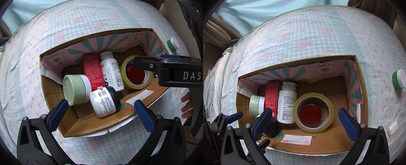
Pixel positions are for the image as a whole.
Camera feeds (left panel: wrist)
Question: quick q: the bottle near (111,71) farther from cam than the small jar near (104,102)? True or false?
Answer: true

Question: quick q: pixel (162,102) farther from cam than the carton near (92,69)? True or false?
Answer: true

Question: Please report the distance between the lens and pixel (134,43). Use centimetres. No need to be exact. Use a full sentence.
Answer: Along the camera's viewing axis, pixel (134,43) is 22cm out.

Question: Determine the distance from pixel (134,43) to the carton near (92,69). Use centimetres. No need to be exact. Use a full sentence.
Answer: Taking depth into account, pixel (134,43) and the carton near (92,69) are 16cm apart.

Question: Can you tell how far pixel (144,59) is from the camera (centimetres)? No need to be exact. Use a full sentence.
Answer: The distance between the lens and pixel (144,59) is 9cm.

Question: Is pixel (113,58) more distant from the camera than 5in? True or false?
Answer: true

